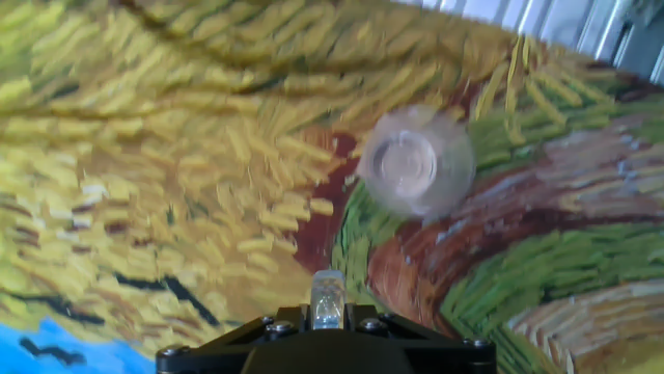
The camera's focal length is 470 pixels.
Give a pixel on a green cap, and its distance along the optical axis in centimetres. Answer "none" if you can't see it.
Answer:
none
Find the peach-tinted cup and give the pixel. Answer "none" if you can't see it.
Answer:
column 416, row 162
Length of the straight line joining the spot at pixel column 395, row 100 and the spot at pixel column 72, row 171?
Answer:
around 33 centimeters
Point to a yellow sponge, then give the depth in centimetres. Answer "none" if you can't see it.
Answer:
none
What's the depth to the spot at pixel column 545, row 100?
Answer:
around 46 centimeters
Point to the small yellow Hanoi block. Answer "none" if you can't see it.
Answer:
none
